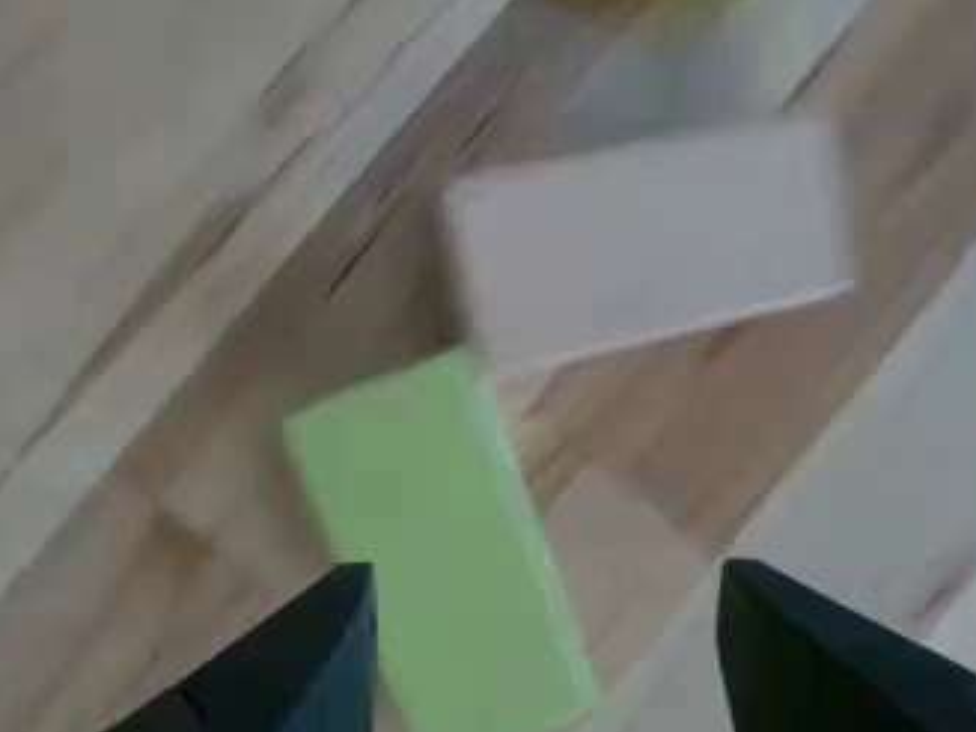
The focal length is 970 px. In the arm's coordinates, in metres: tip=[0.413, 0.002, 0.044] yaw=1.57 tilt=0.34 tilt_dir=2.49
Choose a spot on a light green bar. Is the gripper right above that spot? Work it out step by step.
Light green bar: pixel (435, 554)
Going straight down, the gripper lands at: (469, 528)
Gap right in the image: about -0.005 m
Gap up in the image: about -0.004 m
Image right, in the arm's axes = (cos(yaw), sin(yaw)) = (cos(1.57), sin(1.57)) = (0.001, 1.000)
Image up, in the arm's axes = (-sin(yaw), cos(yaw)) = (-1.000, 0.001)
Move = gap right * image right + gap up * image up = -0.005 * (0.001, 1.000) + (-0.004) * (-1.000, 0.001) = (0.004, -0.005) m
Target = tip + move = (0.413, 0.002) + (0.004, -0.005) = (0.417, -0.003) m
Length of the move = sqrt(0.004^2 + (-0.005)^2) = 0.006 m
Lined up (within 0.02 m)? 0.006 < 0.02, so yes
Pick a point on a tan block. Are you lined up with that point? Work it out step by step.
Tan block: pixel (653, 239)
Going straight down, the gripper lands at: (469, 528)
Gap right in the image: about 0.030 m
Gap up in the image: about 0.047 m
Image right, in the arm's axes = (cos(yaw), sin(yaw)) = (cos(1.57), sin(1.57)) = (0.001, 1.000)
Image up, in the arm's axes = (-sin(yaw), cos(yaw)) = (-1.000, 0.001)
Move = gap right * image right + gap up * image up = 0.030 * (0.001, 1.000) + 0.047 * (-1.000, 0.001) = (-0.047, 0.030) m
Target = tip + move = (0.413, 0.002) + (-0.047, 0.030) = (0.366, 0.032) m
Length of the move = sqrt((-0.047)^2 + 0.030^2) = 0.056 m
Lined up (within 0.02 m)? 0.056 >= 0.02, so no
